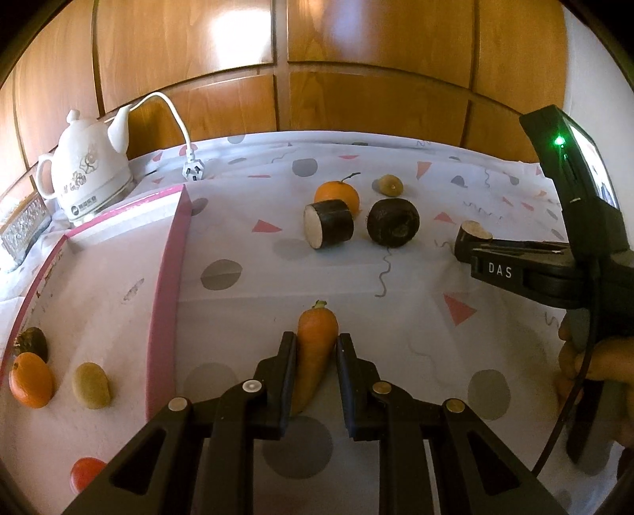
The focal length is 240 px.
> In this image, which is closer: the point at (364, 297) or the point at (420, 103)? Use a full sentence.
Checking the point at (364, 297) against the point at (420, 103), the one with less depth is the point at (364, 297).
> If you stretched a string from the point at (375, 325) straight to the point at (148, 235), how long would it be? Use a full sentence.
The distance of the point at (375, 325) from the point at (148, 235) is about 218 millimeters.
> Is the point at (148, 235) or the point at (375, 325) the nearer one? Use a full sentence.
When the point at (148, 235) and the point at (375, 325) are compared by distance to the camera, the closer is the point at (375, 325).
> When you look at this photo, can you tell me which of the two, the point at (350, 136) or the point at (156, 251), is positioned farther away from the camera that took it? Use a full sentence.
Comparing how far the point at (350, 136) and the point at (156, 251) are from the camera, the farther is the point at (350, 136).
